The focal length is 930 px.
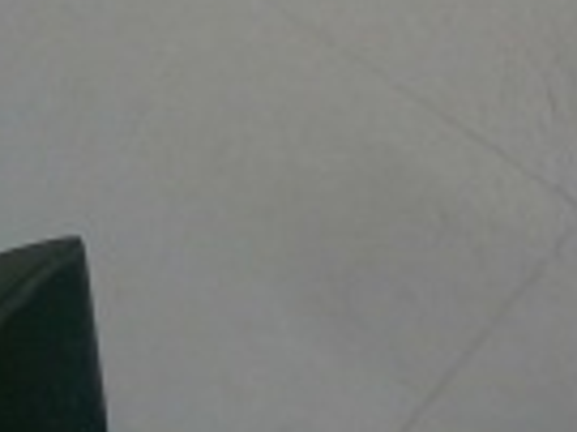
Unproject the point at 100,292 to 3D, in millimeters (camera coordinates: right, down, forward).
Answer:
(-39, 17, 214)

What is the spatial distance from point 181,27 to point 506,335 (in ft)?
0.38

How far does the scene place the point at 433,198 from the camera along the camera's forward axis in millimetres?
197

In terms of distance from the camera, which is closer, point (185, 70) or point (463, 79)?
point (463, 79)

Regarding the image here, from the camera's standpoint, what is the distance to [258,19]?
0.23 metres

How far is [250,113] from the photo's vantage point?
0.22 metres

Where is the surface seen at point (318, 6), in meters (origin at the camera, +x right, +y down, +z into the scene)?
(0.008, -0.051, 0.231)

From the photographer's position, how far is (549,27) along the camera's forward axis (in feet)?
0.68

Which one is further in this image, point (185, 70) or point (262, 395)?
point (185, 70)

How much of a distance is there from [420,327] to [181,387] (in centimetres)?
5.1

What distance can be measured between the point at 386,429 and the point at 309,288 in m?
0.04

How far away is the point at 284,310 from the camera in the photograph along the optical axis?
197 mm

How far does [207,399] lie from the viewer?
19.4 centimetres

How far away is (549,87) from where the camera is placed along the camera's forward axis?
19.9cm

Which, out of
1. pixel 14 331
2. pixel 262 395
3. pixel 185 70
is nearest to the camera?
pixel 14 331

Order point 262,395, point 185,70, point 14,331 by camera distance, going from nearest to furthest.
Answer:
1. point 14,331
2. point 262,395
3. point 185,70

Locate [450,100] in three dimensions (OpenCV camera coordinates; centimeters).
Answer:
(3.7, -2.6, 20.6)

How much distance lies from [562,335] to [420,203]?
0.139ft

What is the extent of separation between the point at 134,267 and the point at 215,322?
2.5cm

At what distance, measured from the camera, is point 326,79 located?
0.721 ft

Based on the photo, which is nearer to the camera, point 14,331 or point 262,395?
point 14,331

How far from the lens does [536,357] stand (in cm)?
17.4
